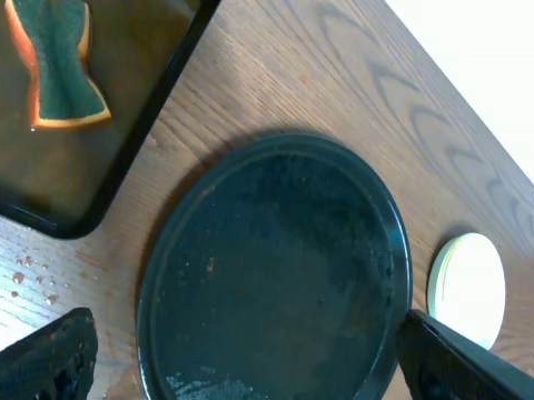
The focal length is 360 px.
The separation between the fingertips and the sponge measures 26.8 cm.
